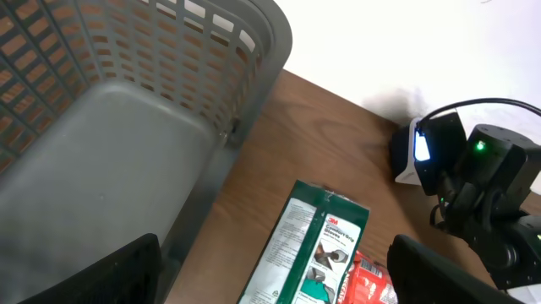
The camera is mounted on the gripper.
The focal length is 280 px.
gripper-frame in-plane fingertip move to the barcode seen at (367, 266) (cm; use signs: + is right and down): (15.8, 30.0)
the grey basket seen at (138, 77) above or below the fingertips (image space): above
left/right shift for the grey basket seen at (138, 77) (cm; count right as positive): -21.4
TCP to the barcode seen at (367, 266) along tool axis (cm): 25.6
